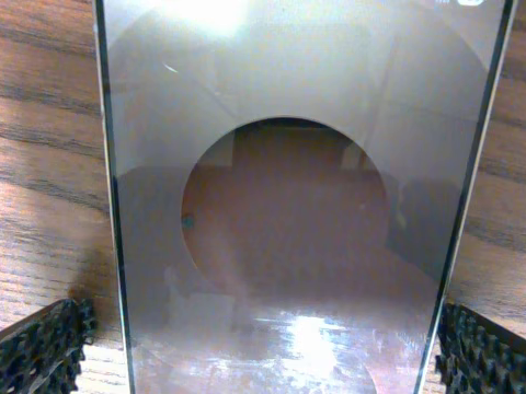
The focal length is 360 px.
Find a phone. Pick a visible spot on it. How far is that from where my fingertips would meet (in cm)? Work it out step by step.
Where the fingertips would meet: pixel (266, 323), depth ≈ 9.5 cm
Phone: pixel (295, 108), depth ≈ 7.2 cm
Forward = object depth - fingertip depth = 7.2 - 9.5 = -2.3 cm
Right of the fingertips ≈ 0.6 cm
Down from the fingertips ≈ -5.2 cm
Straight-line distance = √(forward² + right² + down²) = √((-2.3)² + 0.6² + (-5.2)²) = 5.7 cm
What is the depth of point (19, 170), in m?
0.084
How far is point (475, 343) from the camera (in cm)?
7.9
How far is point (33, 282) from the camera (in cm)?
9.4
